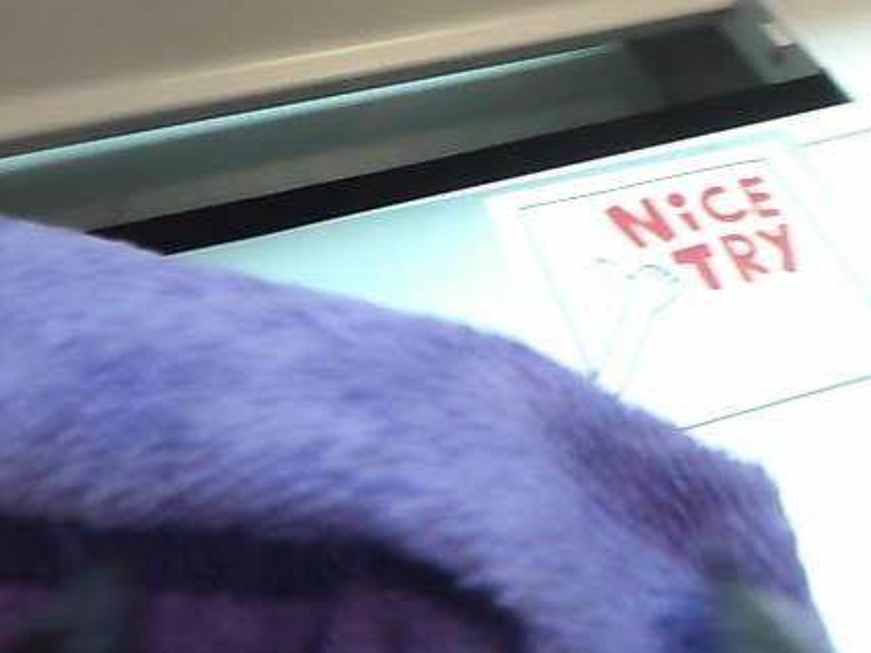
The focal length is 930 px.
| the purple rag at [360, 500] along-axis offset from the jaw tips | 9 mm |
